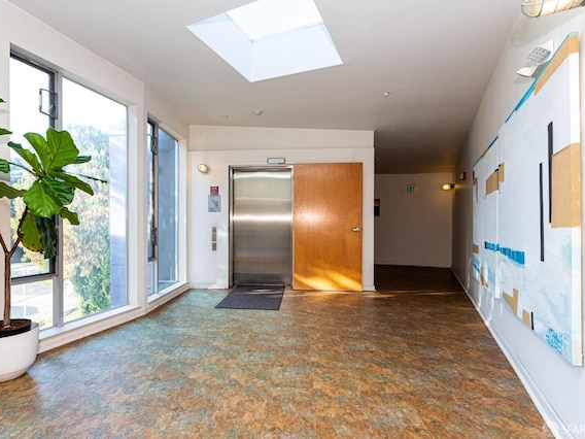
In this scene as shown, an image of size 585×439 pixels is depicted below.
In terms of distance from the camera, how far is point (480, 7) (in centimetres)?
206

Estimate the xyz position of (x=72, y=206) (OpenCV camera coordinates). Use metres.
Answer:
(-2.09, -0.12, 2.72)

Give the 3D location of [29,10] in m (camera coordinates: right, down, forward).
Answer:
(-2.01, -1.59, 2.19)

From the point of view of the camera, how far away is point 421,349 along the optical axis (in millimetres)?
2583

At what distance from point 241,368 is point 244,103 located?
121 inches

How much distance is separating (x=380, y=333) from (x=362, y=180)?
2.42 m

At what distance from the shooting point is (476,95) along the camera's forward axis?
3502 millimetres

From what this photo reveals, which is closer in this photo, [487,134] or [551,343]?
[551,343]

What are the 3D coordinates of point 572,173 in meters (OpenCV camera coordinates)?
(1.29, -0.21, 1.41)

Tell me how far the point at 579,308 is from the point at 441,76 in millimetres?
2506

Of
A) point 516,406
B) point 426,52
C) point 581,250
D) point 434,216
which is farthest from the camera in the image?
point 434,216

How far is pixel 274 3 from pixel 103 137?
2.18m

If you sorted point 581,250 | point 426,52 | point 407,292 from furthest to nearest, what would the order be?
1. point 407,292
2. point 426,52
3. point 581,250

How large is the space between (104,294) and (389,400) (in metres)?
2.92

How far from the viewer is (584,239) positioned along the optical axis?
139 centimetres

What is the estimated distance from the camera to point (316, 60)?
2835 millimetres

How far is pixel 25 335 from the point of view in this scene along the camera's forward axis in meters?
1.98

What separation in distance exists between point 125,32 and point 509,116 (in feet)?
10.3

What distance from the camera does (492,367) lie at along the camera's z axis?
229 cm

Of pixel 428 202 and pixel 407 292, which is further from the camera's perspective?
pixel 428 202

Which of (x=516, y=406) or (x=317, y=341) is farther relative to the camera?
(x=317, y=341)

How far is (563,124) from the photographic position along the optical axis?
1.48m

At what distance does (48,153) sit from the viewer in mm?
1926
